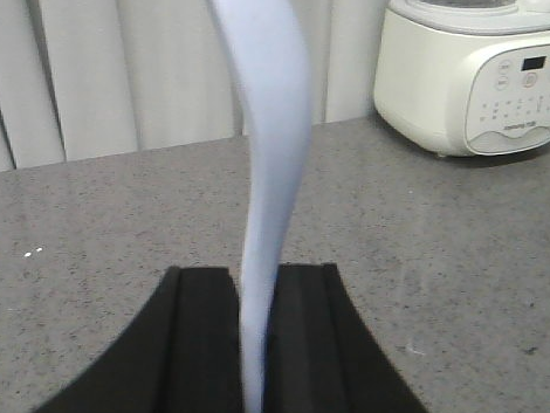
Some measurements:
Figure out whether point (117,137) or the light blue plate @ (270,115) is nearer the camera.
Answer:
the light blue plate @ (270,115)
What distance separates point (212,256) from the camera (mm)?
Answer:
around 577mm
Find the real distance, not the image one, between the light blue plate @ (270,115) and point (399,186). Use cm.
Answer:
around 61.1cm
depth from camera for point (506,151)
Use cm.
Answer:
around 70.5cm
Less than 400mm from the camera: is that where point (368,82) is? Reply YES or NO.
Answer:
NO
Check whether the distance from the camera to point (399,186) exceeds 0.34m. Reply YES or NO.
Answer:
YES
